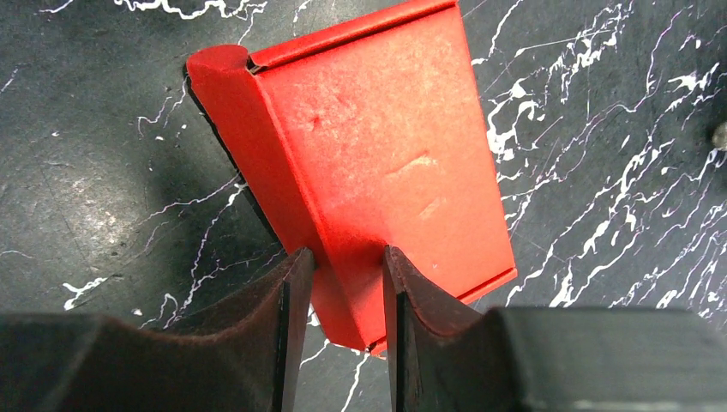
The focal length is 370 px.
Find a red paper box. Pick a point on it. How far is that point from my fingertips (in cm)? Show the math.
Where the fingertips would meet: pixel (344, 254), depth ~ 14.9 cm
Red paper box: pixel (344, 111), depth ~ 12.9 cm
Forward = object depth - fingertip depth = 12.9 - 14.9 = -2.0 cm
Right of the fingertips ~ 0.1 cm
Down from the fingertips ~ -5.2 cm
Total distance = sqrt(forward**2 + right**2 + down**2) = sqrt((-2.0)**2 + 0.1**2 + (-5.2)**2) = 5.6 cm
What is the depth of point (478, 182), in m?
0.158
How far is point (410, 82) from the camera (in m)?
0.136
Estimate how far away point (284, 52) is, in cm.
11.7
